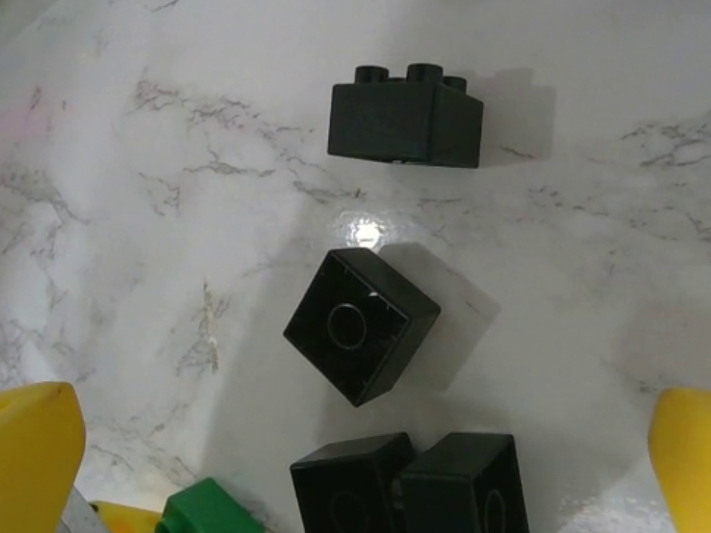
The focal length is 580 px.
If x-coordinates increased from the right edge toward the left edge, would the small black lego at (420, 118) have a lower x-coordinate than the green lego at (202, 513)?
yes
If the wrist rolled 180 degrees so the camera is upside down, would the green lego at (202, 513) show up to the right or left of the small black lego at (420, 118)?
right
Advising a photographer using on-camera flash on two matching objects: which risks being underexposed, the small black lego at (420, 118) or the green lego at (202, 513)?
the green lego
